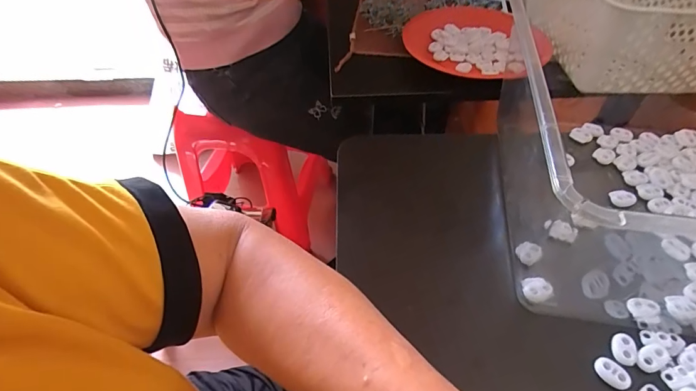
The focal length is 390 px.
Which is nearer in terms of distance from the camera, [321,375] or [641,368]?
[321,375]

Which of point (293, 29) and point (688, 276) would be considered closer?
point (688, 276)

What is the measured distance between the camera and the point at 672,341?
0.29 metres

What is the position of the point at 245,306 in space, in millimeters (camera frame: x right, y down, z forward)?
(-71, 77, 273)

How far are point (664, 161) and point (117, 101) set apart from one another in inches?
79.61

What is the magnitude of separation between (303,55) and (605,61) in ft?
1.75

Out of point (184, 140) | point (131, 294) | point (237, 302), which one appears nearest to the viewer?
point (131, 294)

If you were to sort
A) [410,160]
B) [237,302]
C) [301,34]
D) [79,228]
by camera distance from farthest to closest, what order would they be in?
1. [301,34]
2. [410,160]
3. [237,302]
4. [79,228]

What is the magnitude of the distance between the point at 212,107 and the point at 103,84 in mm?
1169

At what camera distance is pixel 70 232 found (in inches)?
7.55

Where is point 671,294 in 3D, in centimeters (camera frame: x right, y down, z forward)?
(25.5, 7.8, 31.1)

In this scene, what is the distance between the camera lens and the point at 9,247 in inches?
6.65

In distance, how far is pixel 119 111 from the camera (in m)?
1.85

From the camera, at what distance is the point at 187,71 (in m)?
0.81

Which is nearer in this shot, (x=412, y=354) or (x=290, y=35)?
(x=412, y=354)

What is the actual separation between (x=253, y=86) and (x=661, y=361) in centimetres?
77.5

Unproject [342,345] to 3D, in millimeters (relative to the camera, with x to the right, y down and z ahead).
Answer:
(-4, 89, 233)

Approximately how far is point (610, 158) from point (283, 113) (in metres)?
0.63

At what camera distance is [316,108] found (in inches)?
33.61

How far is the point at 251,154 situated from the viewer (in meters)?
1.12

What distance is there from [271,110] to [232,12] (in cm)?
20.5

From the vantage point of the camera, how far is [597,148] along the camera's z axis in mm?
431

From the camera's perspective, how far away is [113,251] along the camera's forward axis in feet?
0.69
